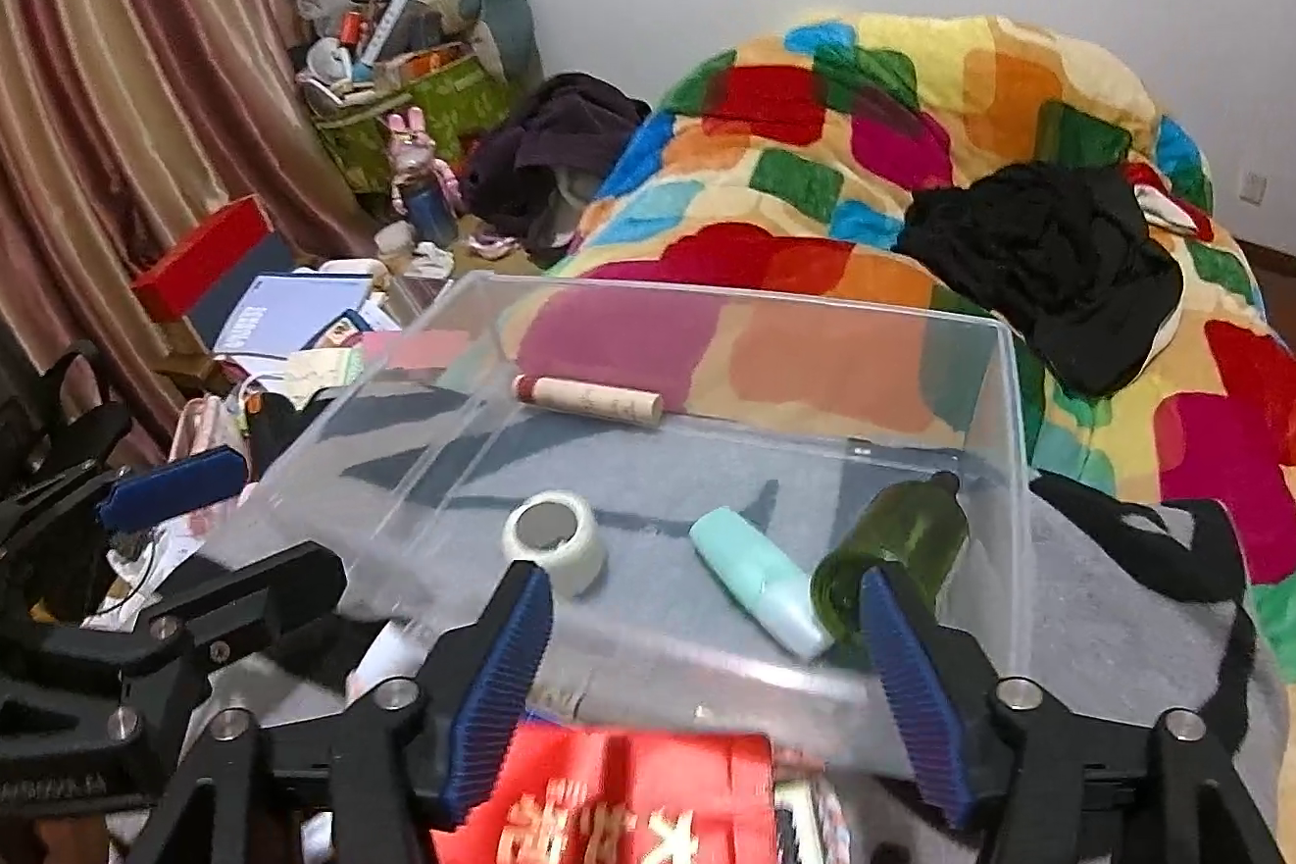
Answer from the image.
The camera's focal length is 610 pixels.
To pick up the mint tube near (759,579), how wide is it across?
2.5 centimetres.
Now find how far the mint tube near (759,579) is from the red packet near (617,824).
10.2 centimetres.
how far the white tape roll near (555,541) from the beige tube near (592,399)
8.9 centimetres.
